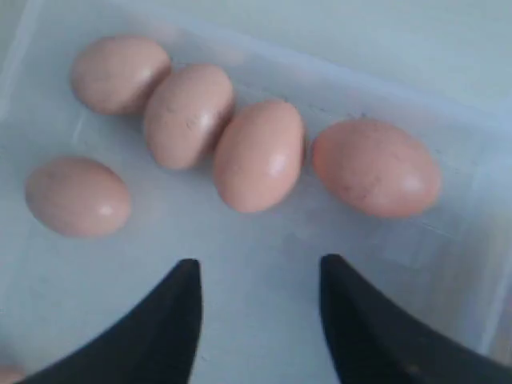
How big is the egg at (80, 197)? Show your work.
Real size ≈ 5.5 cm
Endpoints: (26, 197), (130, 197)
Apparent size = 130 − 26 = 104 px
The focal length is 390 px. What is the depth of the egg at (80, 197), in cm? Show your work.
Distance from the camera = focal length × real size / apparent size = 390 × 5.5 / 104 = 20.6 cm
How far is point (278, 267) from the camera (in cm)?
22.2
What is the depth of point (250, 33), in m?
0.237
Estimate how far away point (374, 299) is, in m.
0.089
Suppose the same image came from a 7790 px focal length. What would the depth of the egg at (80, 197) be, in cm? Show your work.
Distance from the camera = focal length × real size / apparent size = 7790 × 5.5 / 104 = 412.0 cm
